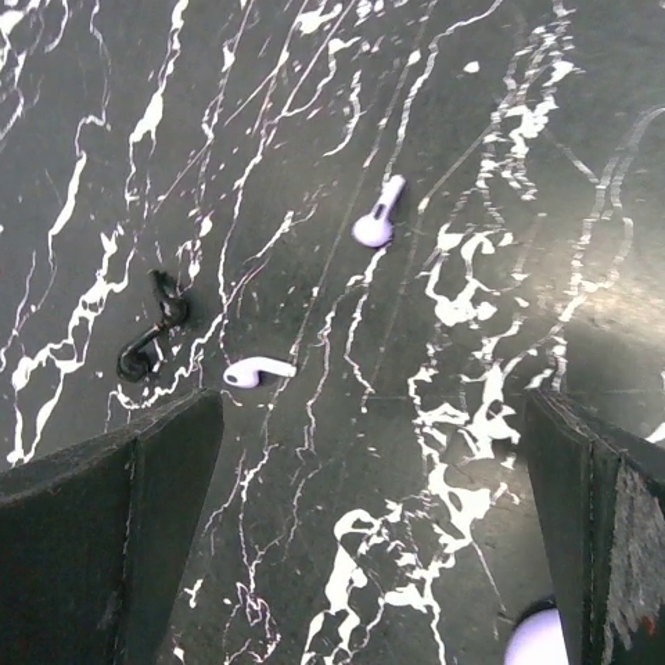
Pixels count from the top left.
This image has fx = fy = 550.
How far away along the pointing direction is the black earbud at (x=153, y=334) from the gripper fingertips (cm)? Answer: Estimated 9.8 centimeters.
Please say whether the black earbud at (x=153, y=334) lies to the right of the robot's hand. Yes or no? Answer: no
Which way is the lavender round case at (x=539, y=642) from the gripper, left or right? Answer: Hmm, right.
